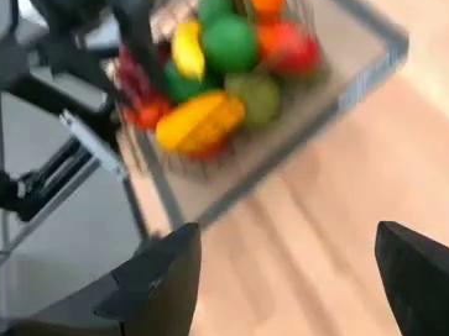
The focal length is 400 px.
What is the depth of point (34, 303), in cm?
208.0
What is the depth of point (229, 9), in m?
0.522
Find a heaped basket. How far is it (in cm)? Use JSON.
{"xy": [215, 162], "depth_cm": 60.2}
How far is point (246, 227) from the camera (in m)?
0.531
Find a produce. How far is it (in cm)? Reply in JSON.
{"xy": [199, 124], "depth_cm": 48.8}
